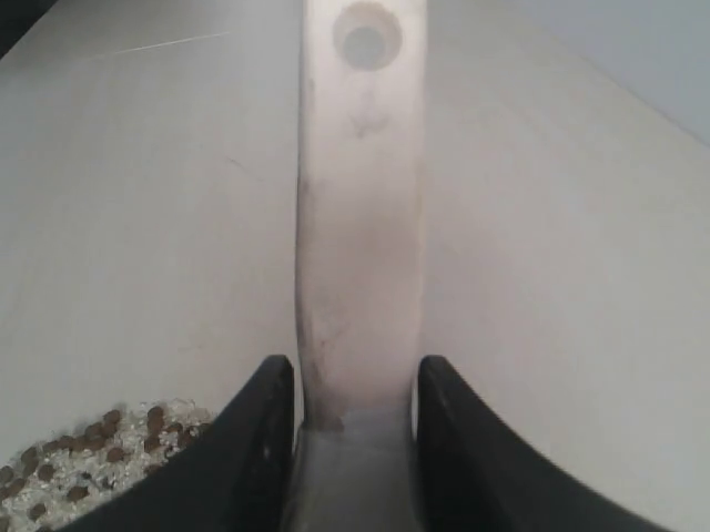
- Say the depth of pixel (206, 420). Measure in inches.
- 10.9 inches
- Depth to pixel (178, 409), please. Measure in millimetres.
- 285 millimetres
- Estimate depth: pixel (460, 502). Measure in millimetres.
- 67 millimetres
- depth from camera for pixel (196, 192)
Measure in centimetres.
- 44.7 centimetres
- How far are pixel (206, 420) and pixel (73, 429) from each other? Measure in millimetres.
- 72 millimetres
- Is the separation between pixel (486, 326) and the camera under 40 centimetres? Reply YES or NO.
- YES
